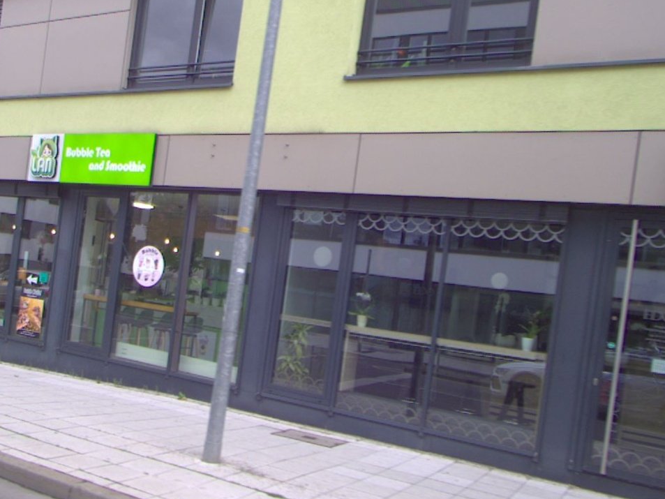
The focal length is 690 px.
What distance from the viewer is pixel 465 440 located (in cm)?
811

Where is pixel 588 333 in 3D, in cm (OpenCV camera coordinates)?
(272, 89, 775)

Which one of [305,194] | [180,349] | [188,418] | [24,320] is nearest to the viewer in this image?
[188,418]

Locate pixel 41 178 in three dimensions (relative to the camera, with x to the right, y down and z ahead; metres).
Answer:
(-4.88, -1.17, 11.20)

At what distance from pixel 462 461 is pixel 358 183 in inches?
137

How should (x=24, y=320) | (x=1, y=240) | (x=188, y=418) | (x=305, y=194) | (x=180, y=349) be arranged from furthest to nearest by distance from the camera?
(x=1, y=240) > (x=24, y=320) > (x=180, y=349) > (x=305, y=194) > (x=188, y=418)

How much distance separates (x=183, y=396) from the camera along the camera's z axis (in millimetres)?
9704

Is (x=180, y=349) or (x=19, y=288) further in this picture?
(x=19, y=288)

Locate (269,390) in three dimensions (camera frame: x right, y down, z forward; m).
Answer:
(-0.87, 1.85, 9.26)

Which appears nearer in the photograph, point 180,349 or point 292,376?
point 292,376

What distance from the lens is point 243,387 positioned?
945cm

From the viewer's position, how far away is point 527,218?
26.4 ft

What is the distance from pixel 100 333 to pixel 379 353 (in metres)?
5.53

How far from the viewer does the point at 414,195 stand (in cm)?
858

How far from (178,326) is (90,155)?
309 centimetres

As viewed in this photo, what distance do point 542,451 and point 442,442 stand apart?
1.12 meters

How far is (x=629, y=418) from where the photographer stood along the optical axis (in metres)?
9.51

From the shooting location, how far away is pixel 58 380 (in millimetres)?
10084

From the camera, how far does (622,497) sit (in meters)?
7.40

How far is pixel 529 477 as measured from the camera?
777cm

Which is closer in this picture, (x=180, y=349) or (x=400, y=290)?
(x=180, y=349)

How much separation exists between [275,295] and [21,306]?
5100mm

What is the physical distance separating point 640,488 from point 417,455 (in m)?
2.28
